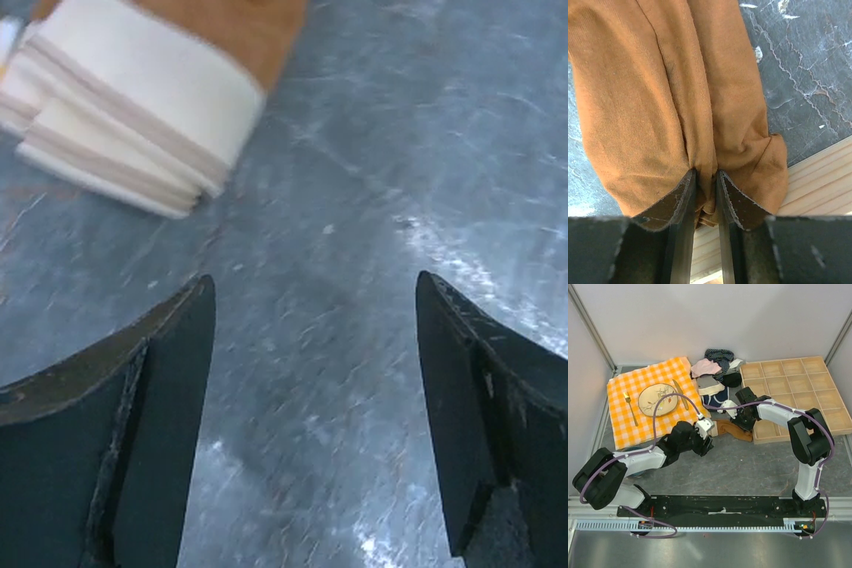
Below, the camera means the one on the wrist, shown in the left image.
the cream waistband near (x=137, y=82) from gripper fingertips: 8 centimetres
